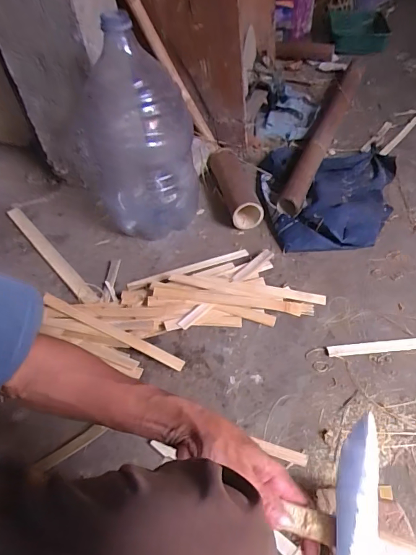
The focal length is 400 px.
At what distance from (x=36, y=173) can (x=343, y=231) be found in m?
0.975

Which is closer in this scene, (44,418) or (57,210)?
(44,418)

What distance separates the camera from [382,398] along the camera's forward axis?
0.716 meters

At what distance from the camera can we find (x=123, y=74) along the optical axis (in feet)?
2.961

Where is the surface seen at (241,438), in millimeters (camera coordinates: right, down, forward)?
(31, 149, 361)

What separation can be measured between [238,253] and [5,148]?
0.941 meters

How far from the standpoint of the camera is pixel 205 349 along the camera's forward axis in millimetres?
831

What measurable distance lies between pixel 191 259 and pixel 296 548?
0.686 meters

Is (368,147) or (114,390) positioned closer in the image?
(114,390)

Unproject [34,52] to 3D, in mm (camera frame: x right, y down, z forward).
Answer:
(-391, -506, 1004)

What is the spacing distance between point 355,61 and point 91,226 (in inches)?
52.20

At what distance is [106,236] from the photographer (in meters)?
1.105

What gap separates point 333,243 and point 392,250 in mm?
145

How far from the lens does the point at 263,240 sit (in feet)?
3.502

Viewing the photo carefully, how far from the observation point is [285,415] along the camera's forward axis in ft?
2.324

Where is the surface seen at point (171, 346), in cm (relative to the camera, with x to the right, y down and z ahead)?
(-7.7, 14.8, 85.2)

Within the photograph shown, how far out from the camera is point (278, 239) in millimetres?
1038

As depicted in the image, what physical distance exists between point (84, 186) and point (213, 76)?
506 millimetres

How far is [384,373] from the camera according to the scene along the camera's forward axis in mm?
754

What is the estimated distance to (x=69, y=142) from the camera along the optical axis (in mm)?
1141

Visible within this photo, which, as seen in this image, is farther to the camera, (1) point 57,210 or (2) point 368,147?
(2) point 368,147

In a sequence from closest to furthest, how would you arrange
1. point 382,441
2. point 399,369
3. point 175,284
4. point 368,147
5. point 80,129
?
point 382,441 < point 399,369 < point 175,284 < point 80,129 < point 368,147

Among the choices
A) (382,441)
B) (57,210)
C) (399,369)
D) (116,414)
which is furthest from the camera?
(57,210)
